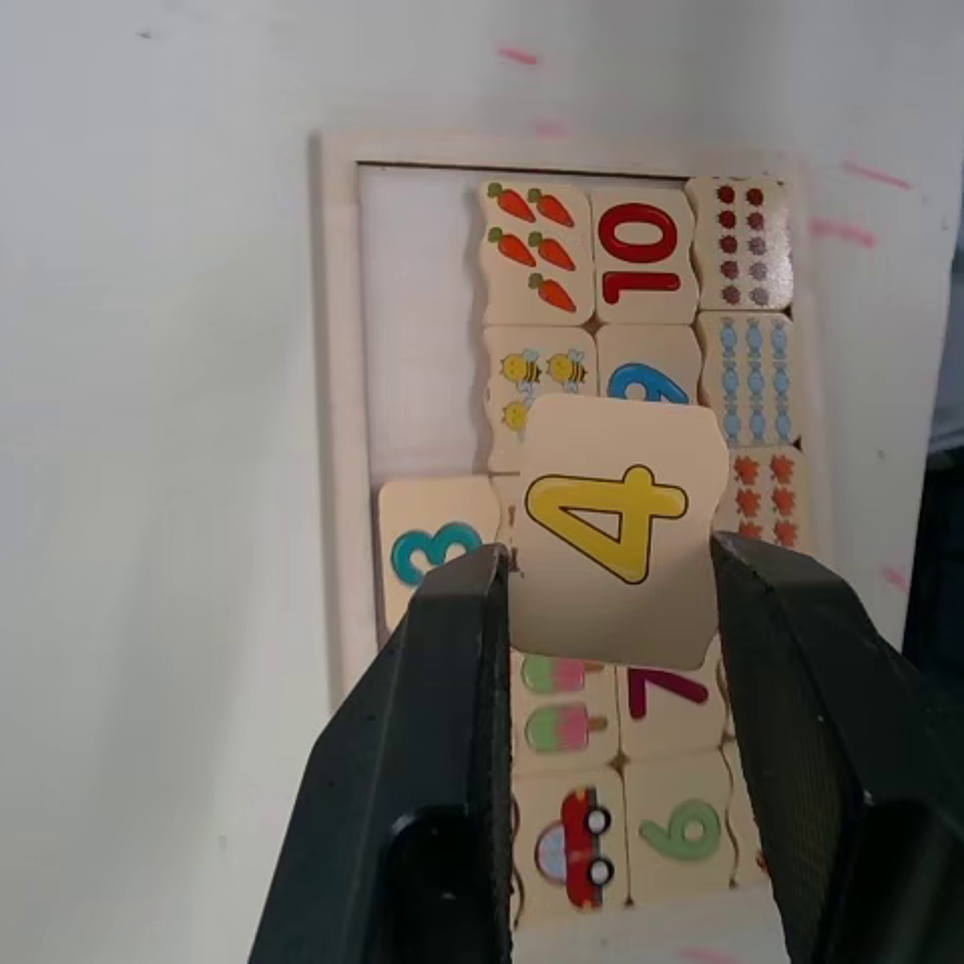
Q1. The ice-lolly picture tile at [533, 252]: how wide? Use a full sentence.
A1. The physical width of the ice-lolly picture tile at [533, 252] comes out to 2.8 centimeters.

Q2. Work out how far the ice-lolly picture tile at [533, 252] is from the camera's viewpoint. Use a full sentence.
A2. From where the picture was taken, the ice-lolly picture tile at [533, 252] is about 19.4 centimeters away.

